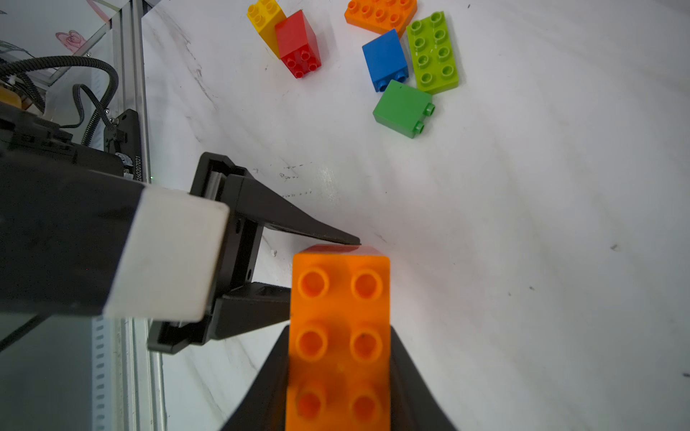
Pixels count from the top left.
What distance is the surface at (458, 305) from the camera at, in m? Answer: about 0.178 meters
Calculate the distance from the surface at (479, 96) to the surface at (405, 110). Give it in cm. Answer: about 5.9 centimeters
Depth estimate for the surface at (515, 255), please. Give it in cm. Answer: about 17.0 centimeters
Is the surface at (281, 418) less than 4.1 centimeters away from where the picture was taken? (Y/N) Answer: N
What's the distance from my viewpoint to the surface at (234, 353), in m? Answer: about 0.244 meters
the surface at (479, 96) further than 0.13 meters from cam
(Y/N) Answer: Y
